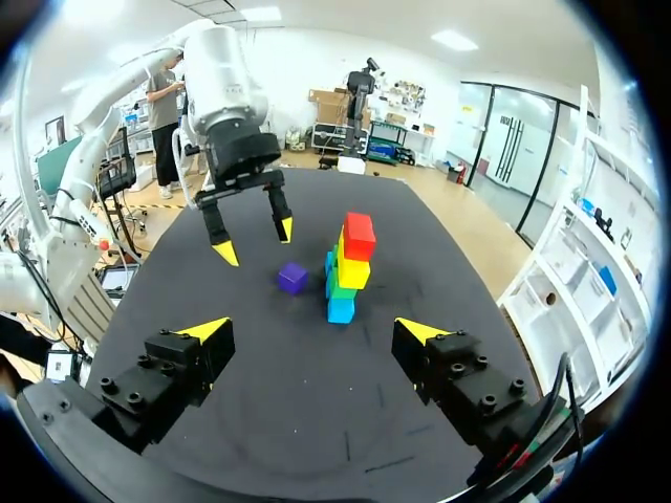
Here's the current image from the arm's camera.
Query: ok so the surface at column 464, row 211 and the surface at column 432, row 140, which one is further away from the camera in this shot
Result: the surface at column 432, row 140
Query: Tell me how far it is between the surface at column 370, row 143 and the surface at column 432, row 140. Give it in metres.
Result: 1.66 meters
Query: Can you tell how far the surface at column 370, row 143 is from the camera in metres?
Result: 3.84 meters
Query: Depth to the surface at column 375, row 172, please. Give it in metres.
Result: 3.26 meters
